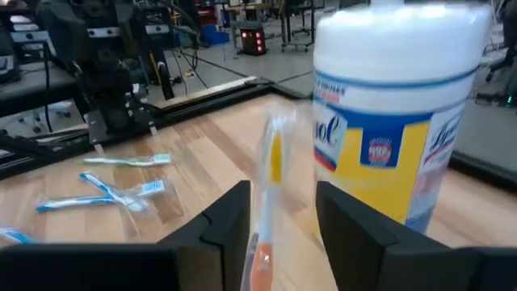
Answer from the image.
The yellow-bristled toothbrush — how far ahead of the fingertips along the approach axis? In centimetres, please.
1.4 centimetres.
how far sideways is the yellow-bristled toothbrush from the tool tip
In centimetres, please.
Left 0.4 centimetres.
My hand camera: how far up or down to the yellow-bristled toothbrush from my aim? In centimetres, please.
Up 0.5 centimetres.
